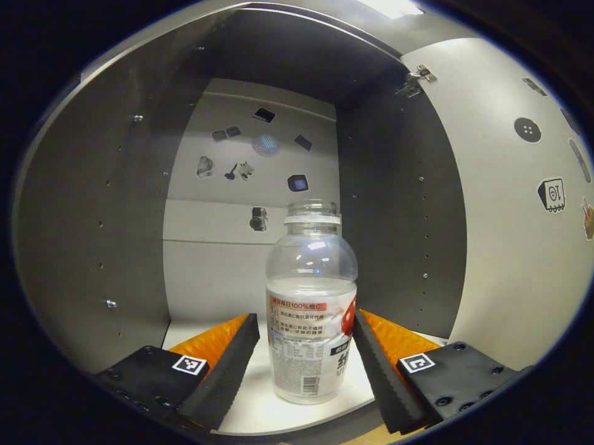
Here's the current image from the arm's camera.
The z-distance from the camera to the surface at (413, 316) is 23.8 cm.
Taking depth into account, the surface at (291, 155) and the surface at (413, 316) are 42.2 cm apart.
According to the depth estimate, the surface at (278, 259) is 12.7 cm from the camera.
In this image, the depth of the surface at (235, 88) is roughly 36.9 cm.
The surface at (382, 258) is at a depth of 32.1 cm.
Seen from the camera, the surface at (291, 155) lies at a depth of 41.4 cm.
